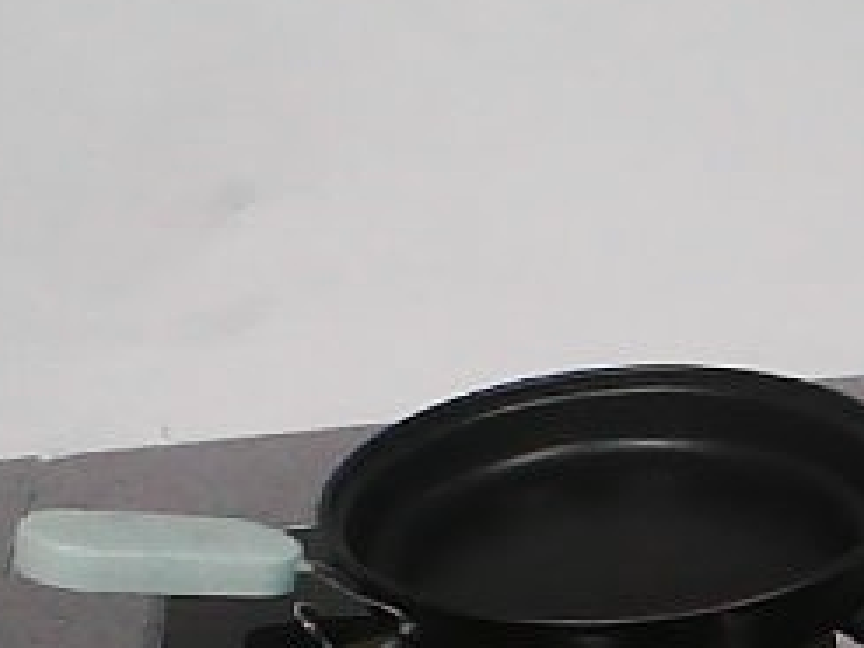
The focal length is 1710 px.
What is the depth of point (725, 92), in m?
0.70
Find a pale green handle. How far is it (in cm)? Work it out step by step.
Position in the image: (64, 548)
Endpoints: (15, 546), (301, 563)
Size in pixels = √((301 - 15)² + (563 - 546)²) = 287 px
Physical size ≈ 6.3 cm
Depth = focal length · physical size / size in pixels = 1710 · 6.3 / 287 = 37.5 cm
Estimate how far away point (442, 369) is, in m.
0.74
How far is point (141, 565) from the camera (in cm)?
38.8
